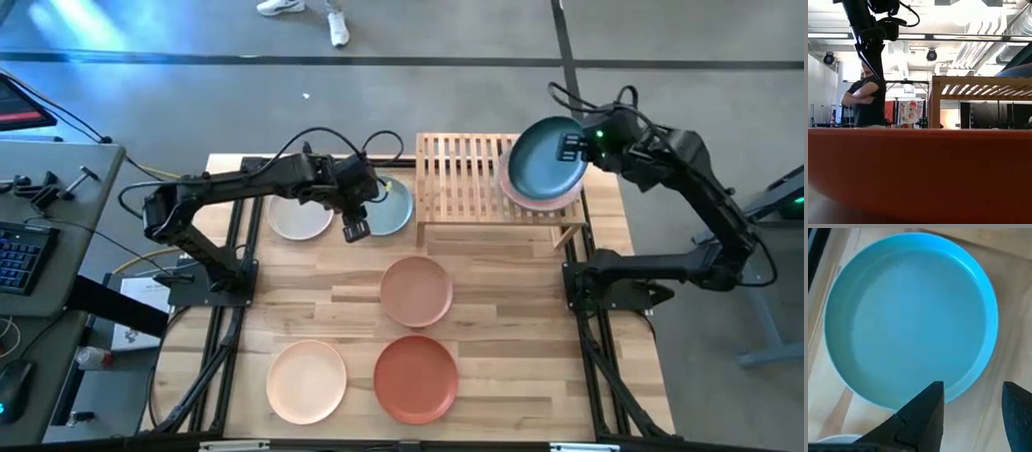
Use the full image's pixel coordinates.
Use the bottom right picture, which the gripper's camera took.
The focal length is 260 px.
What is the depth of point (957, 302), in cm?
28.1
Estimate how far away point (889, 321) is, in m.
0.290
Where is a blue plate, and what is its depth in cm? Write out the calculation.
Location: (910, 314)
Endpoints: (824, 334), (996, 305)
Span in pixels = sqrt((996 - 824)^2 + (334 - 305)^2) = 174 px
True span: about 18.8 cm
Depth = focal length * true span / span in pixels = 260 * 18.8 / 174 = 28.1 cm
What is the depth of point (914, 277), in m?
0.289
